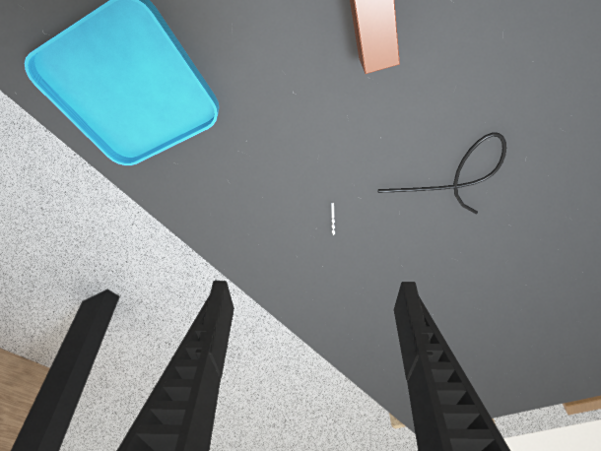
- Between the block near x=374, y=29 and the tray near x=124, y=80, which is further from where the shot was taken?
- The tray.
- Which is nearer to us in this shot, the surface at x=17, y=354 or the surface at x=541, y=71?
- The surface at x=541, y=71.
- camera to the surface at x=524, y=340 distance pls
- 33.9 inches.
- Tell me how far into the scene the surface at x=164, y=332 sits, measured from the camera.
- 82.1 inches.
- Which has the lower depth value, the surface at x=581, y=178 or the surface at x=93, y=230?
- The surface at x=581, y=178.
